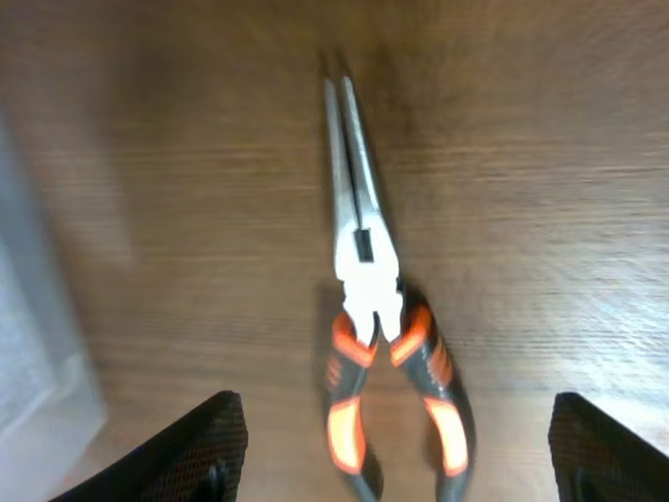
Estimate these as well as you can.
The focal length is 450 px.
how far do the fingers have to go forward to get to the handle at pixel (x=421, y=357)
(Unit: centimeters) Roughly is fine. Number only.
5
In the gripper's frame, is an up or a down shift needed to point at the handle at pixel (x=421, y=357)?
down
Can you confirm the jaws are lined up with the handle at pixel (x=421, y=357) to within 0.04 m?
yes
